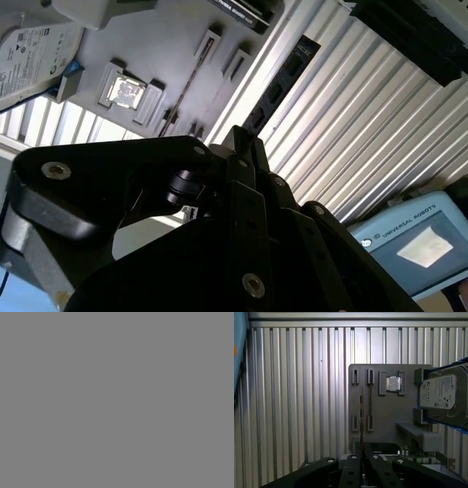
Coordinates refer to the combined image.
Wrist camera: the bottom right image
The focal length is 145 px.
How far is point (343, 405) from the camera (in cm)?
35.6
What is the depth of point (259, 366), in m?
0.350
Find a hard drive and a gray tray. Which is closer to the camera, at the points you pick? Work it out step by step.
Hard drive: pixel (443, 394), depth ≈ 26.0 cm
Gray tray: pixel (380, 433), depth ≈ 35.2 cm
Depths: 26.0 < 35.2
Answer: hard drive
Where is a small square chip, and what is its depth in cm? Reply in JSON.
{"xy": [393, 383], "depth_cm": 33.9}
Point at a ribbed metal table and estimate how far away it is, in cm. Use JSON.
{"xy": [299, 404], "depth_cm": 35.5}
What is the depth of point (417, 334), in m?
0.352
